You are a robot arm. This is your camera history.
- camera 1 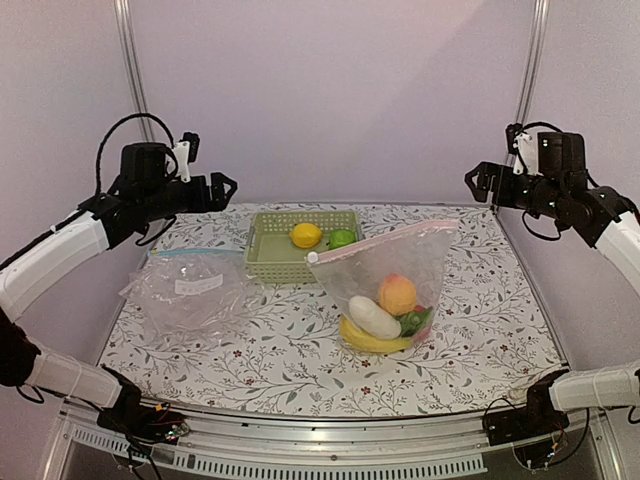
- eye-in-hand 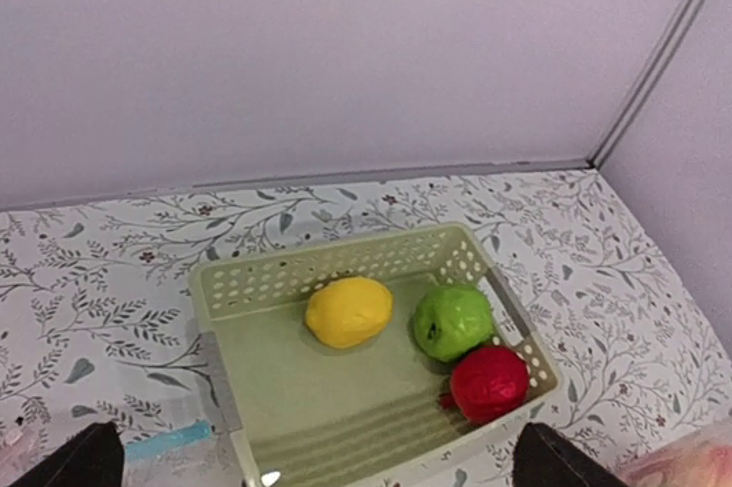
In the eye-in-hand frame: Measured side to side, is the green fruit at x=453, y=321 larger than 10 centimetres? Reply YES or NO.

NO.

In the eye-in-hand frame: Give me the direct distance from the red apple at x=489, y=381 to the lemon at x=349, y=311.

Approx. 14.2 centimetres.

